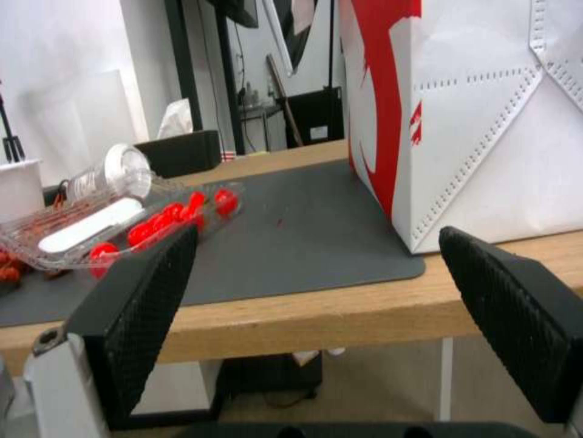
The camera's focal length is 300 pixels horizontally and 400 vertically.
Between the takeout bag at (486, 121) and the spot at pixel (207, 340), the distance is 0.22 meters.
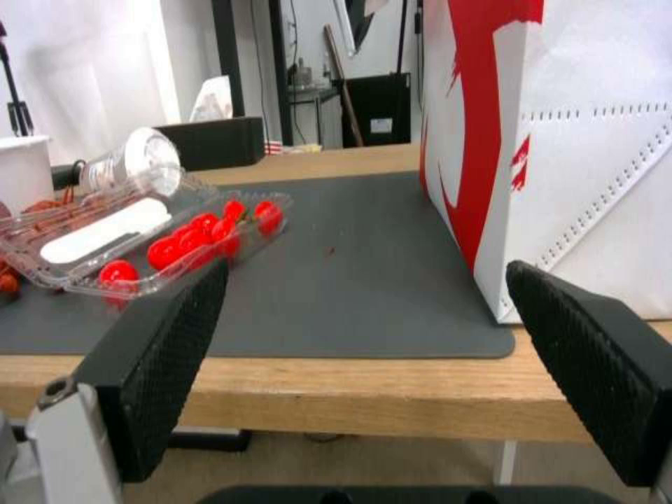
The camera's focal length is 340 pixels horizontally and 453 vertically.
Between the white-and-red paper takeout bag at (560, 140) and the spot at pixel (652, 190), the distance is 0.05 meters.
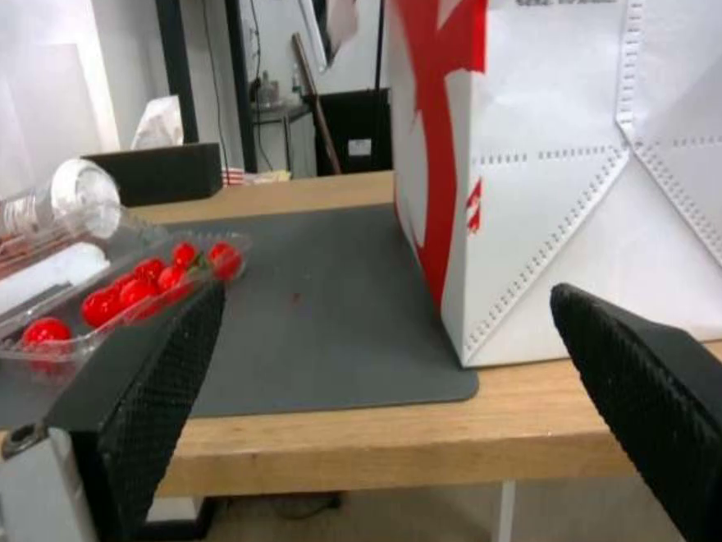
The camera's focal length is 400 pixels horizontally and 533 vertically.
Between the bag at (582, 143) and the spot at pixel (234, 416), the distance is 0.21 meters.
